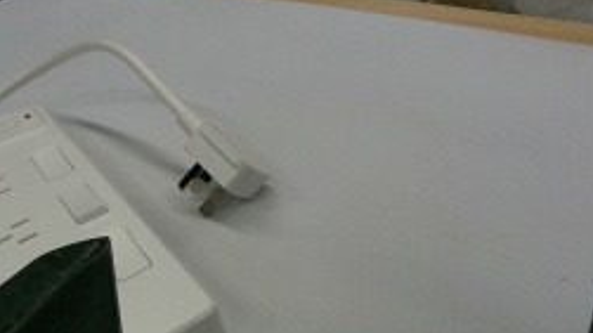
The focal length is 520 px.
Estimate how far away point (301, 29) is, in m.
0.430
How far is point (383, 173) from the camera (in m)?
0.270
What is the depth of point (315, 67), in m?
0.371
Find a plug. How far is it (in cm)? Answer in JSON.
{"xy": [225, 178], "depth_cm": 23.4}
